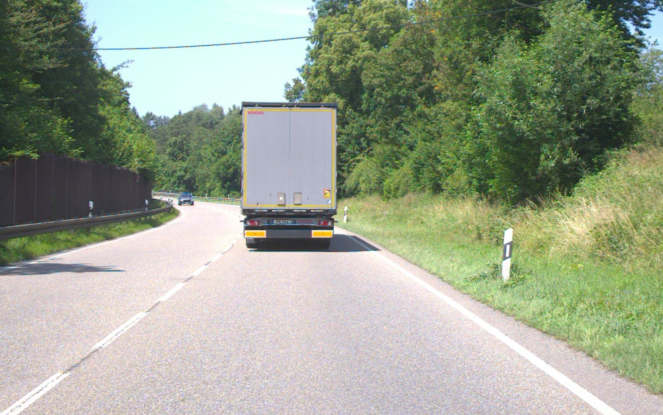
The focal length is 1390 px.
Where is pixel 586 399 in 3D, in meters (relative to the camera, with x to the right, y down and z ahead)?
(1.90, 1.41, 10.30)

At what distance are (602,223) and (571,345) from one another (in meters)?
15.8

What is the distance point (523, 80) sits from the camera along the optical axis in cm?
4191

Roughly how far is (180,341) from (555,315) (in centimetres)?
457

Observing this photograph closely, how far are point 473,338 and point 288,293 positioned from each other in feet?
22.4

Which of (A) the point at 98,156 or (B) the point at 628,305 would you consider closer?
(B) the point at 628,305

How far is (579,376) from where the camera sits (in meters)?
11.6

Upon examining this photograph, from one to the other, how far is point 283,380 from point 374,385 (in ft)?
2.55

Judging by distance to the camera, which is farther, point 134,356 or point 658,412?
point 134,356

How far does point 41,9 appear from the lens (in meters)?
53.3

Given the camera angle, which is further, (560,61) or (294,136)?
(560,61)

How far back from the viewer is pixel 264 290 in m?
21.3

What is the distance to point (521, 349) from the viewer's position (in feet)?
44.4

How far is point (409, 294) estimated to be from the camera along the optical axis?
21.1 metres

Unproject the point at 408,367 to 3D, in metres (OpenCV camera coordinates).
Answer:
(0.68, 1.39, 12.15)

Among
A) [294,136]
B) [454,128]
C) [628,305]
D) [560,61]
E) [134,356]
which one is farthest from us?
[454,128]

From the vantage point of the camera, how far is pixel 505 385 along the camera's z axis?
10988mm

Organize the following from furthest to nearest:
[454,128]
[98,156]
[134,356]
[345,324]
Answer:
[454,128] > [98,156] > [345,324] > [134,356]

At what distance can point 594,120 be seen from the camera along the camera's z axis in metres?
42.7

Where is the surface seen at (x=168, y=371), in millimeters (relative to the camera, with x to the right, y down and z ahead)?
(-1384, 1388, 11801)

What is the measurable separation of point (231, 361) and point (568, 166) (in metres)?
31.6

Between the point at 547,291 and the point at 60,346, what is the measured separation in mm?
7044

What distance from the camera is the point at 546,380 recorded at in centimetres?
1129
